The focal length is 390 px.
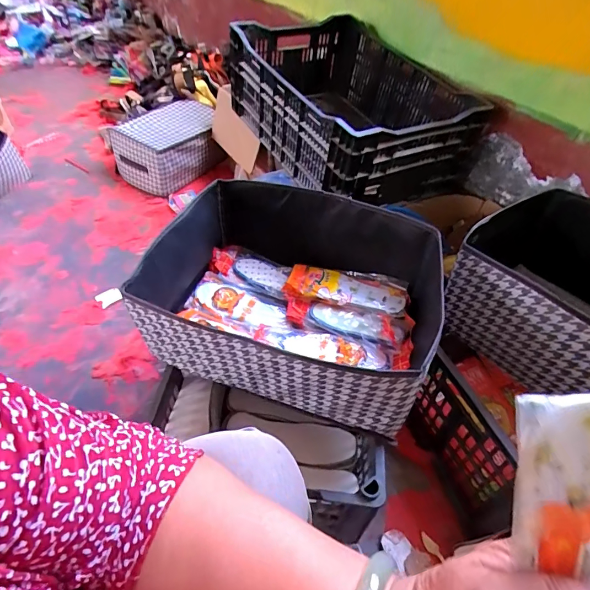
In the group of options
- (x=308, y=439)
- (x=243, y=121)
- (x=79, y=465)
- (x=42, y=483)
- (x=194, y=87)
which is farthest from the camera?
(x=194, y=87)

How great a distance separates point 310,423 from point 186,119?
50.34 inches

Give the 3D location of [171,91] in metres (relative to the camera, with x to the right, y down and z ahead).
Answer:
(-0.536, -0.880, 1.695)

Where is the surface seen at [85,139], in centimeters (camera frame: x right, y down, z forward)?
(-103.6, -77.1, 193.7)

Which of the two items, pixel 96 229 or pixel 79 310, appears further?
pixel 96 229

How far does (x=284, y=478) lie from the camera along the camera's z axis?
13.24 inches

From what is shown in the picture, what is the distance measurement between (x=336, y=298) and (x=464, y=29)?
46.54 inches

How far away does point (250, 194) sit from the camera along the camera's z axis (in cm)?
70.6

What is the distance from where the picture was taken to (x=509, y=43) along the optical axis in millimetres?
1428

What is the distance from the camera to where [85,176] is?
5.485 ft

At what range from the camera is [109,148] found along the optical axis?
69.13 inches

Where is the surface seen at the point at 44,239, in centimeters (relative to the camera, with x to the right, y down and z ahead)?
(-86.9, -19.4, 135.7)

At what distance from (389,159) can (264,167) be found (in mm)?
563

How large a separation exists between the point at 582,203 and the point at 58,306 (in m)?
1.267

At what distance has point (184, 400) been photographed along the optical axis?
2.139 ft

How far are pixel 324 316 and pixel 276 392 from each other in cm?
18.3

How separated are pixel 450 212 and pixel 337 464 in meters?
0.715

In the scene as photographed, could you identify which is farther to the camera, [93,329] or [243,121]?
[243,121]

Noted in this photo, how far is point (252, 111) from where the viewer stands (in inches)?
44.49

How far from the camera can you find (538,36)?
4.719 feet

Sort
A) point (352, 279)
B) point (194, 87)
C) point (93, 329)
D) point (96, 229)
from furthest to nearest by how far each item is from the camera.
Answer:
point (194, 87) > point (96, 229) > point (93, 329) > point (352, 279)

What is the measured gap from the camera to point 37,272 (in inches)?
48.17

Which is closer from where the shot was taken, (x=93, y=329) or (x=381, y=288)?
(x=381, y=288)
